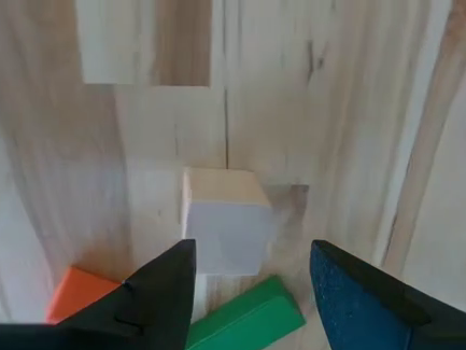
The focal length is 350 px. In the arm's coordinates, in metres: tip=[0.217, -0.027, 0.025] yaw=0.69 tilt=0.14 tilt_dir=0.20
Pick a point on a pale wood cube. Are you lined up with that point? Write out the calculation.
Pale wood cube: at (225, 219)
Spot straight below the gripper: (251, 236)
Offset right in the image ≈ -0.009 m
Offset up in the image ≈ 0.008 m
Image right, in the arm's axes = (cos(yaw), sin(yaw)) = (cos(0.69), sin(0.69)) = (0.771, 0.637)
Image up, in the arm's axes = (-sin(yaw), cos(yaw)) = (-0.637, 0.771)
Move = offset right * image right + offset up * image up = -0.009 * (0.771, 0.637) + 0.008 * (-0.637, 0.771) = (-0.012, 0.000) m
New position = tip + move = (0.217, -0.027) + (-0.012, 0.000) = (0.205, -0.027) m
Length of the move = sqrt((-0.012)^2 + 0.000^2) = 0.012 m
Lined up (within 0.02 m)? 0.012 < 0.02, so yes
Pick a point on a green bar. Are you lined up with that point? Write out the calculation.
Green bar: at (241, 325)
Spot straight below the gripper: (251, 236)
Offset right in the image ≈ -0.001 m
Offset up in the image ≈ -0.060 m
Image right, in the arm's axes = (cos(yaw), sin(yaw)) = (cos(0.69), sin(0.69)) = (0.771, 0.637)
Image up, in the arm's axes = (-sin(yaw), cos(yaw)) = (-0.637, 0.771)
Move = offset right * image right + offset up * image up = -0.001 * (0.771, 0.637) + (-0.060) * (-0.637, 0.771) = (0.037, -0.047) m
New position = tip + move = (0.217, -0.027) + (0.037, -0.047) = (0.254, -0.074) m
Length of the move = sqrt(0.037^2 + (-0.047)^2) = 0.060 m
Lined up (within 0.02 m)? 0.060 >= 0.02, so no
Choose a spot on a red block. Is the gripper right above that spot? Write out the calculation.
Red block: at (83, 293)
Spot straight below the gripper: (251, 236)
Offset right in the image ≈ -0.067 m
Offset up in the image ≈ -0.032 m
Image right, in the arm's axes = (cos(yaw), sin(yaw)) = (cos(0.69), sin(0.69)) = (0.771, 0.637)
Image up, in the arm's axes = (-sin(yaw), cos(yaw)) = (-0.637, 0.771)
Move = offset right * image right + offset up * image up = -0.067 * (0.771, 0.637) + (-0.032) * (-0.637, 0.771) = (-0.031, -0.067) m
New position = tip + move = (0.217, -0.027) + (-0.031, -0.067) = (0.186, -0.094) m
Length of the move = sqrt((-0.031)^2 + (-0.067)^2) = 0.074 m
Lined up (within 0.02 m)? 0.074 >= 0.02, so no
